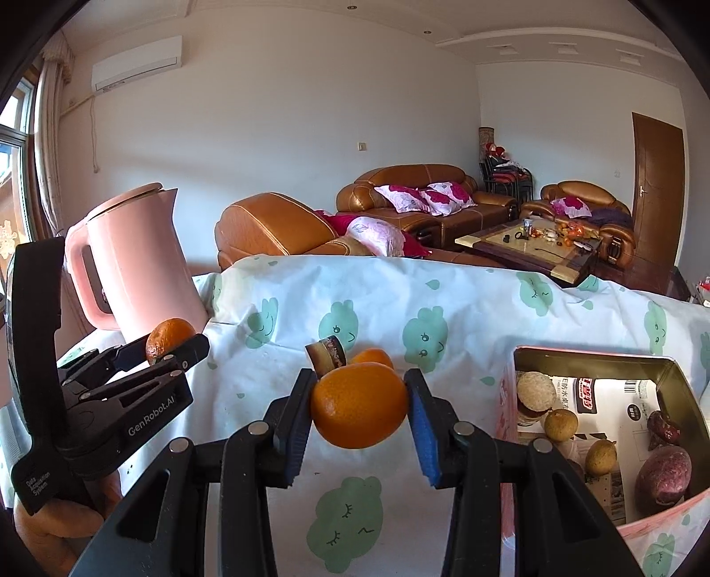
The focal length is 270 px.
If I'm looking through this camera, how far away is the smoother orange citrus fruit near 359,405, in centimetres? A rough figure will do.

9 centimetres

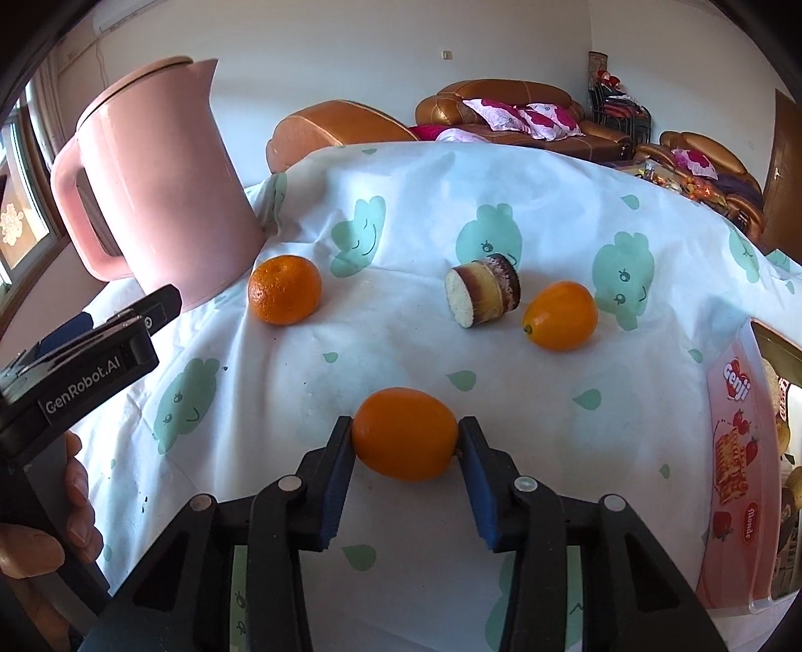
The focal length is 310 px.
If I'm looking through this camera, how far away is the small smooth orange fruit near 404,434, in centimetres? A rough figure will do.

10 centimetres

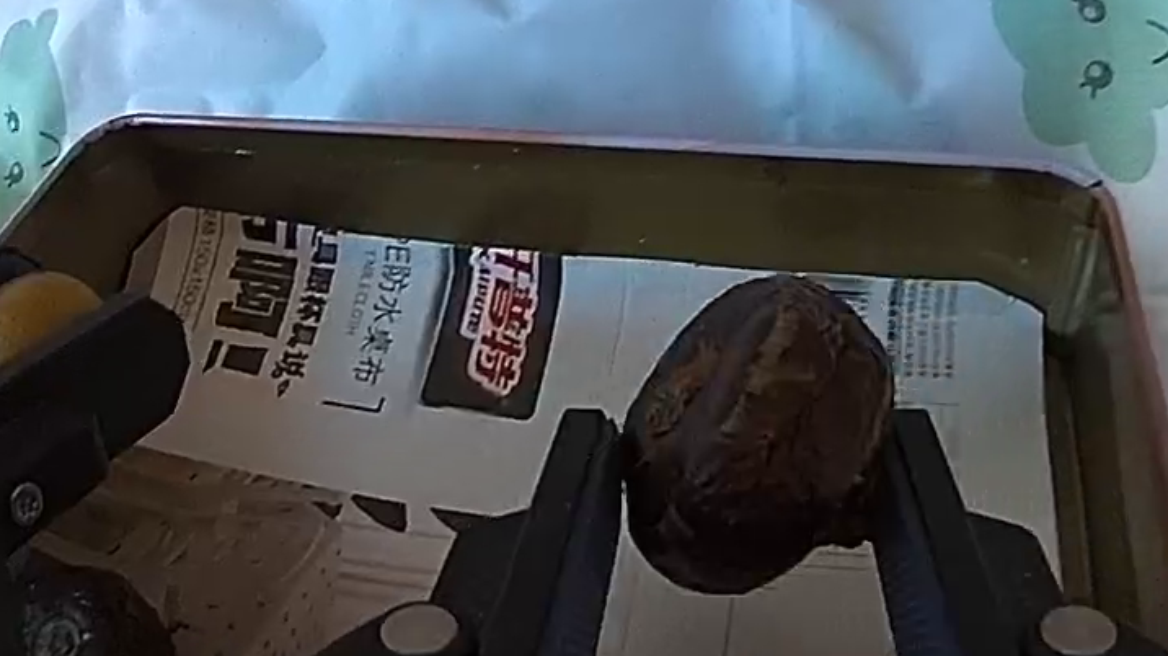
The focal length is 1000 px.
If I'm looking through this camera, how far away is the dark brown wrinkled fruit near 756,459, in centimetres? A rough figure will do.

10 centimetres

